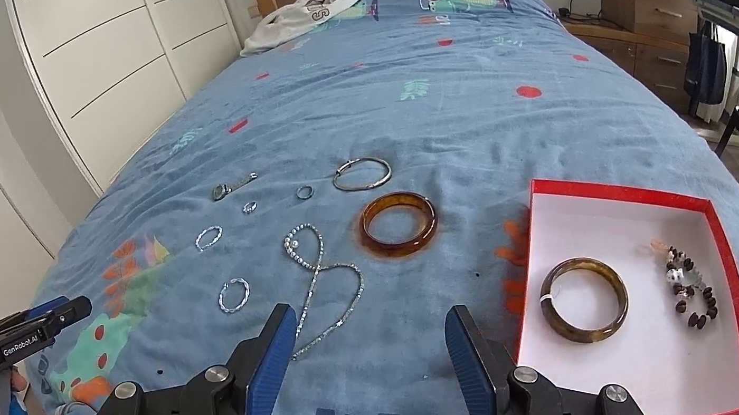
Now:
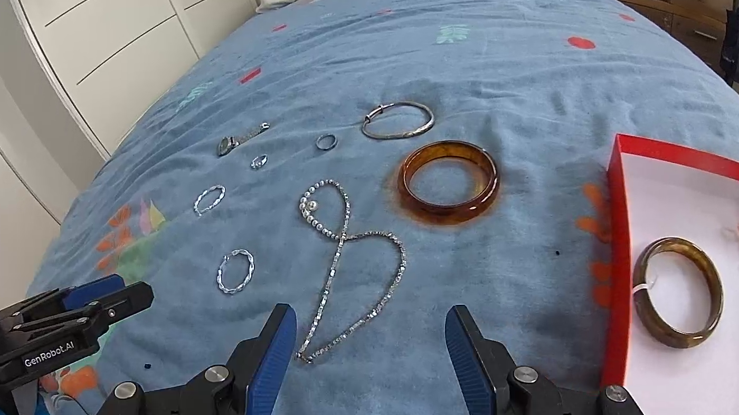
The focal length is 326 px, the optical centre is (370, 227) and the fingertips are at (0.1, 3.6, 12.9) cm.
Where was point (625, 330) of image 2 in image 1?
[521, 327]
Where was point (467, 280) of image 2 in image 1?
[407, 296]
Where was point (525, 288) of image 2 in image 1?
[449, 300]
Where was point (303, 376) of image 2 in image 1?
[290, 369]
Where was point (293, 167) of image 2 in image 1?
[278, 213]
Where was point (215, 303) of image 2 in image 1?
[217, 320]
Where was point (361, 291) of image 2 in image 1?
[331, 306]
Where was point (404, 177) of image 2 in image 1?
[363, 222]
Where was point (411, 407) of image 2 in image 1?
[368, 387]
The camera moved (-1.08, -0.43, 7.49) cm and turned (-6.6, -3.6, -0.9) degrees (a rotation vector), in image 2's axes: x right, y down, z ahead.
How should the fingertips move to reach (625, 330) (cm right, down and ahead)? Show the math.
In image 1: (521, 327)
Lens distortion: too large to triangulate
Estimated depth ≈ 11.2 cm
Right of the camera ≈ 11.9 cm
Down from the camera ≈ 4.8 cm
From the fingertips = (right, down, depth) − fingertips = (11.9, 4.8, 11.2) − (0.1, 3.6, 12.9) = (11.8, 1.2, -1.7) cm
Would the fingertips close on that exact spot? no
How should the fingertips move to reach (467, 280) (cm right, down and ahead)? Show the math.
In image 1: (407, 296)
Lens distortion: small
With the camera's turn undone = (407, 296) rotated by (6.6, 3.6, 0.9) degrees = (426, 259)
Shift in x = 426 − 467 = -41 px
Pixels from centre = 426 − 370 = 56 px
Depth = (focal length × move right − pixels from centre × move ahead) ÷ shift = (326 × (-1.08) − 56 × 7.49) ÷ (-41) = (-352.08 − 419.44) ÷ (-41) = -771.52 ÷ (-41) = 18.8 cm
Right of the camera ≈ 5.8 cm
Down from the camera ≈ 3.2 cm
From the fingertips = (right, down, depth) − fingertips = (5.8, 3.2, 18.8) − (0.1, 3.6, 12.9) = (5.7, -0.4, 5.9) cm
Would the fingertips close on that exact spot? no
